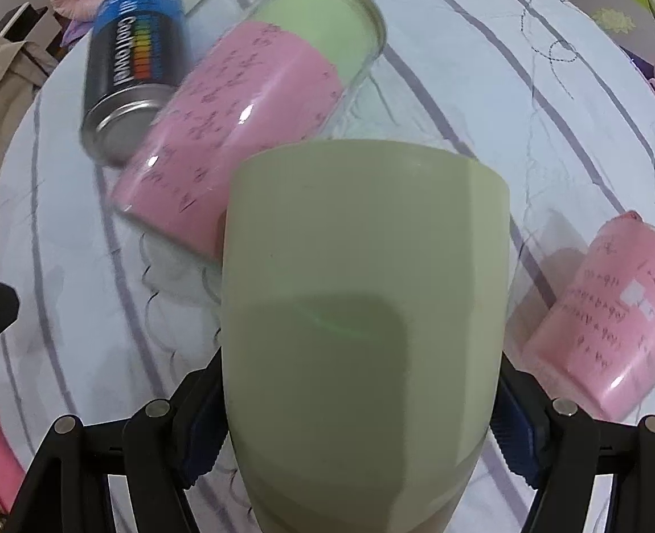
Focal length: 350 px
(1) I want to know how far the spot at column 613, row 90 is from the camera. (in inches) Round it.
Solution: About 6 in from the camera.
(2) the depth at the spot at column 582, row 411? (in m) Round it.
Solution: It's 0.06 m away.
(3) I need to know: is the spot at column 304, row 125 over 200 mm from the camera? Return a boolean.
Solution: False
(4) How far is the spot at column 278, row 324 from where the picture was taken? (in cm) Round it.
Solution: Estimated at 7 cm.
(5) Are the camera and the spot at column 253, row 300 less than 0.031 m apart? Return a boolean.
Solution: False
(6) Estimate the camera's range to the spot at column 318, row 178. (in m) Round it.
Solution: Roughly 0.07 m from the viewpoint.
